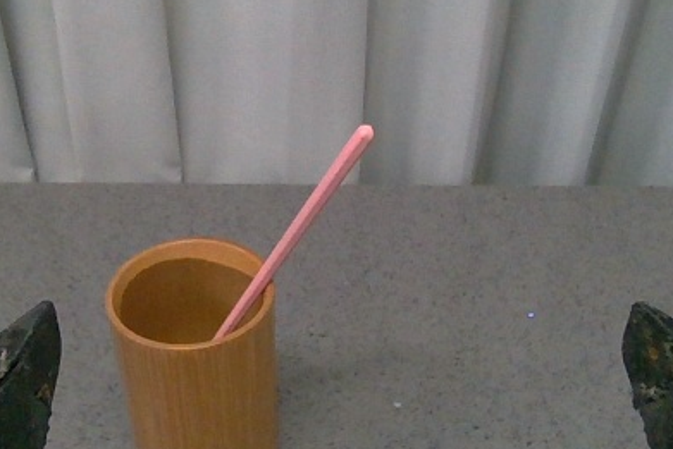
What two moves in the plane normal to the approach direction would put the TCP in line with the holder at (195, 374)?
Go 4.3 cm left and 16.6 cm down.
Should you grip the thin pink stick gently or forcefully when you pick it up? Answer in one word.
Gently
How far ahead of your fingertips is the chopstick at (298, 233), counting only the way the gripper faces?
Still 18.2 cm.
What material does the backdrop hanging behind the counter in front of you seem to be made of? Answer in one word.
Fabric
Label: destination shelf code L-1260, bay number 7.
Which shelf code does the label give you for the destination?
The destination shelf code is L-1260.
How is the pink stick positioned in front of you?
Leaning against the cup's rim
